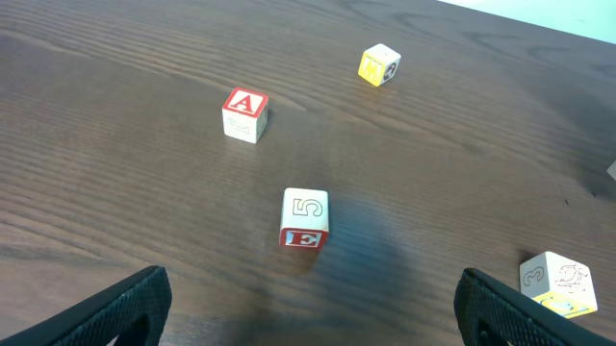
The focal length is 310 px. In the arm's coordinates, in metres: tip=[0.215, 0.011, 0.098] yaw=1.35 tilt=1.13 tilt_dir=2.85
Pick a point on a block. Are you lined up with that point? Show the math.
Block: pixel (554, 278)
Where the gripper would land if lowered straight down: below the image
Offset right in the image ≈ 0.176 m
Offset up in the image ≈ 0.041 m
Image right, in the arm's axes = (cos(yaw), sin(yaw)) = (cos(1.35), sin(1.35)) = (0.219, 0.976)
Image up, in the arm's axes = (-sin(yaw), cos(yaw)) = (-0.976, 0.219)
Move = offset right * image right + offset up * image up = 0.176 * (0.219, 0.976) + 0.041 * (-0.976, 0.219) = (-0.001, 0.181) m
Goal = tip + move = (0.215, 0.011) + (-0.001, 0.181) = (0.214, 0.192) m
Length of the move = sqrt((-0.001)^2 + 0.181^2) = 0.181 m
Lined up (within 0.02 m)? 0.181 >= 0.02, so no
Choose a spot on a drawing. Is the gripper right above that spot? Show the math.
Drawing: pixel (535, 273)
Where the gripper would land if lowered straight down: below the image
Offset right in the image ≈ 0.176 m
Offset up in the image ≈ 0.048 m
Image right, in the arm's axes = (cos(yaw), sin(yaw)) = (cos(1.35), sin(1.35)) = (0.219, 0.976)
Image up, in the arm's axes = (-sin(yaw), cos(yaw)) = (-0.976, 0.219)
Move = offset right * image right + offset up * image up = 0.176 * (0.219, 0.976) + 0.048 * (-0.976, 0.219) = (-0.008, 0.182) m
Goal = tip + move = (0.215, 0.011) + (-0.008, 0.182) = (0.207, 0.193) m
Length of the move = sqrt((-0.008)^2 + 0.182^2) = 0.182 m
Lined up (within 0.02 m)? 0.182 >= 0.02, so no
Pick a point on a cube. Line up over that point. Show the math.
Cube: pixel (304, 222)
Where the gripper would land if lowered straight down: below the image
Offset right in the image ≈ 0.010 m
Offset up in the image ≈ 0.066 m
Image right, in the arm's axes = (cos(yaw), sin(yaw)) = (cos(1.35), sin(1.35)) = (0.219, 0.976)
Image up, in the arm's axes = (-sin(yaw), cos(yaw)) = (-0.976, 0.219)
Move = offset right * image right + offset up * image up = 0.010 * (0.219, 0.976) + 0.066 * (-0.976, 0.219) = (-0.062, 0.024) m
Goal = tip + move = (0.215, 0.011) + (-0.062, 0.024) = (0.153, 0.035) m
Length of the move = sqrt((-0.062)^2 + 0.024^2) = 0.066 m
Lined up before the move (within 0.02 m)? 0.066 >= 0.02, so no
